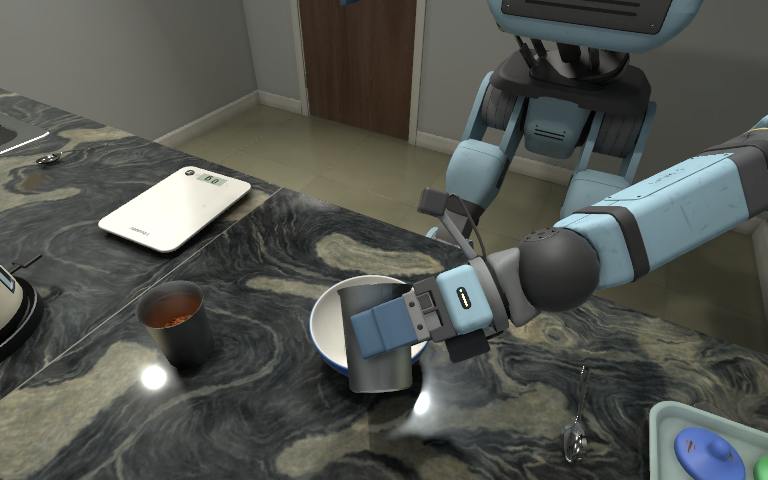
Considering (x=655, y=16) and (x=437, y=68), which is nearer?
(x=655, y=16)

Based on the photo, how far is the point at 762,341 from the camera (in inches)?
65.06

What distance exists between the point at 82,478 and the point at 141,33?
98.35 inches

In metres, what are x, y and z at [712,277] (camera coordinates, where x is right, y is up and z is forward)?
(1.454, -0.166, 1.913)

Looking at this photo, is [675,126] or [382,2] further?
[382,2]

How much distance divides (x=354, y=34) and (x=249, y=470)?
8.451 ft

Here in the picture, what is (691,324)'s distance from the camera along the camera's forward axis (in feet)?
5.609

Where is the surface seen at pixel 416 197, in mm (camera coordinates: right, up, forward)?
(176, 231, 2345)

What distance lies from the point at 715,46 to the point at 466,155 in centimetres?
146.4

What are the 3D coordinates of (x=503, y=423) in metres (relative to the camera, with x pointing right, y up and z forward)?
(0.138, -0.211, 0.498)

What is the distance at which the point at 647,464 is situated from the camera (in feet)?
1.528

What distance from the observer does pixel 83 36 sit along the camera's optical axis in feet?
6.777

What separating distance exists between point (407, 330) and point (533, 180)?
2332 mm

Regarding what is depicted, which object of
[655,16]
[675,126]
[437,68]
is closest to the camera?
[655,16]

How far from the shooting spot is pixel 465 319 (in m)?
0.354

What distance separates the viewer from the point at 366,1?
2.422 metres

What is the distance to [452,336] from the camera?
0.354m

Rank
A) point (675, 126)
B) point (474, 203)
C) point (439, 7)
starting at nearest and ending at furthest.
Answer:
point (474, 203) → point (675, 126) → point (439, 7)

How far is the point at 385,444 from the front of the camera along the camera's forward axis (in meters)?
0.477

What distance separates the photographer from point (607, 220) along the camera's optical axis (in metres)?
0.375

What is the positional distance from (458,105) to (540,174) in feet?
2.033

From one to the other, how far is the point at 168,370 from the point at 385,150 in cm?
232.7

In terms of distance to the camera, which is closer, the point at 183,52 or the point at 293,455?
the point at 293,455
